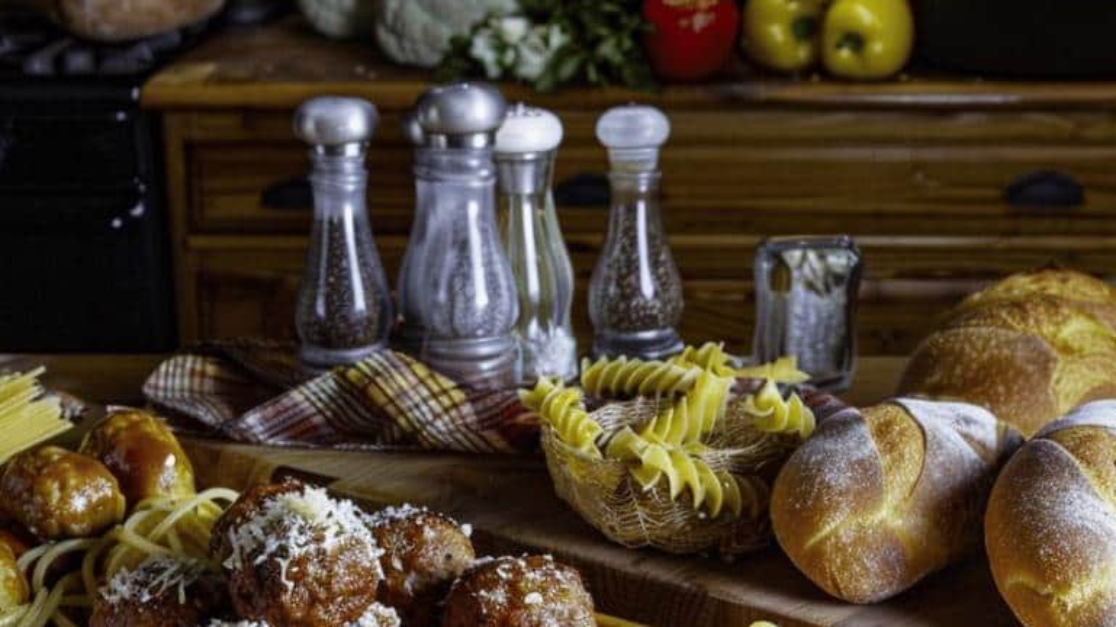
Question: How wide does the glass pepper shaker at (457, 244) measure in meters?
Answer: 0.05

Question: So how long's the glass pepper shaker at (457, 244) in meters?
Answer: 0.15

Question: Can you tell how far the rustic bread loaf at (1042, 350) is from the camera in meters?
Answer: 1.24

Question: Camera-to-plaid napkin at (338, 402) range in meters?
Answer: 1.29

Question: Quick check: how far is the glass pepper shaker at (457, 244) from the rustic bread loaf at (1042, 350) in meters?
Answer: 0.30

